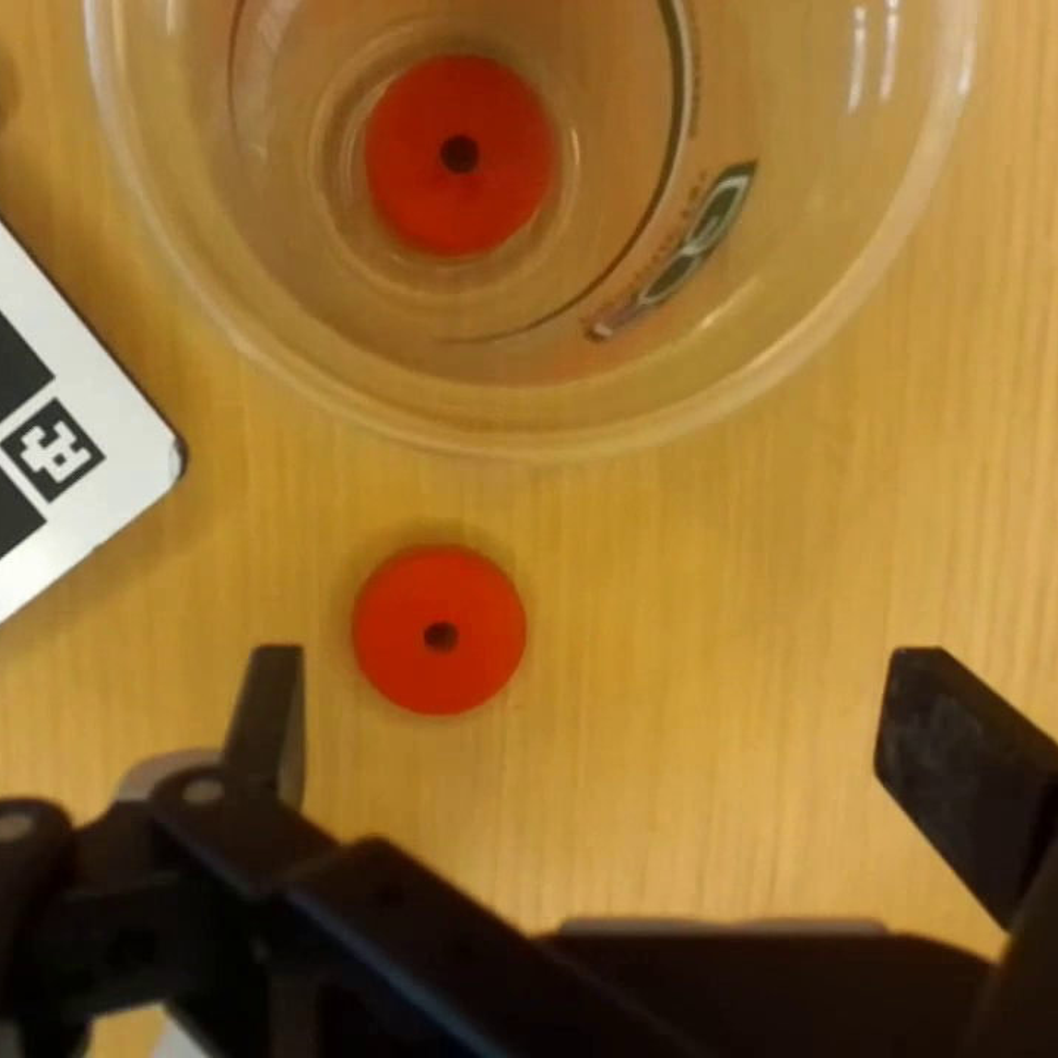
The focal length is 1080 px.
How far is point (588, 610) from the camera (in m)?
0.239
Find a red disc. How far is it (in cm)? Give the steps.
Location: (438, 622)
Edge pixels: (353, 631), (525, 631)
Span in pixels = 525 − 353 = 172 px
Physical span ≈ 3.7 cm
Depth = focal length × physical span / span in pixels = 1080 × 3.7 / 172 = 23.2 cm
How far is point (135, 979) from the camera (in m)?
0.114
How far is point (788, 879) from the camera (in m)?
0.254
